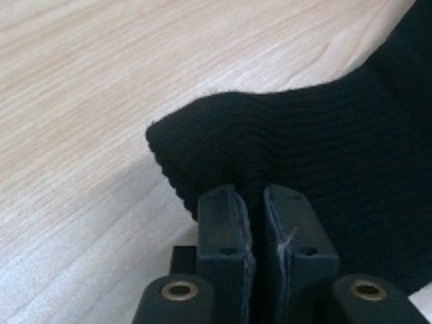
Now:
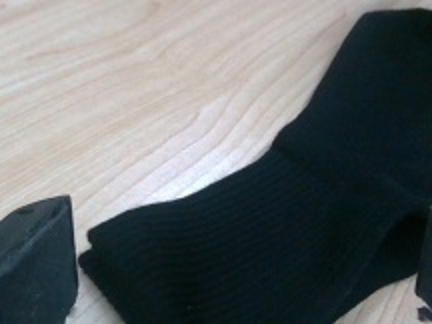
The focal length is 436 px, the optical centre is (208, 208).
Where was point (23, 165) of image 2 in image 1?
[122, 98]
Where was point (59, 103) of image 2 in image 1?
[160, 17]
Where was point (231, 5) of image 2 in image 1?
out of view
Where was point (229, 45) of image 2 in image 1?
out of view
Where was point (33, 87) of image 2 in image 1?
out of view
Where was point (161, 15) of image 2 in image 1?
out of view
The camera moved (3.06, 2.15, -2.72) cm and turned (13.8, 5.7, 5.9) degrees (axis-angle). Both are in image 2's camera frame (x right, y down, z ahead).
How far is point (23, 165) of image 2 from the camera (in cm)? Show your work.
Match in image 1: (122, 98)
Lens distortion: small
Without the rotation = (122, 98) rotated by (-13.8, -5.7, -5.9) degrees = (73, 215)
Shift in x = 73 - 23 = 50 px
Pixels from centre = 73 - 208 = -135 px
Depth = (focal length * move right - pixels from centre * move ahead) / shift = (436 * 3.06 - (-135) * (-2.72)) / 50 = (1334.16 - 367.2) / 50 = 966.96 / 50 = 19.3 cm
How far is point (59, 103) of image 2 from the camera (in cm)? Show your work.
Match in image 1: (160, 17)
Lens distortion: small
Without the rotation = (160, 17) rotated by (-13.8, -5.7, -5.9) degrees = (107, 138)
Shift in x = 107 - 59 = 48 px
Pixels from centre = 107 - 208 = -101 px
Depth = (focal length * move right - pixels from centre * move ahead) / shift = (436 * 3.06 - (-101) * (-2.72)) / 48 = (1334.16 - 274.72) / 48 = 1059.44 / 48 = 22.1 cm
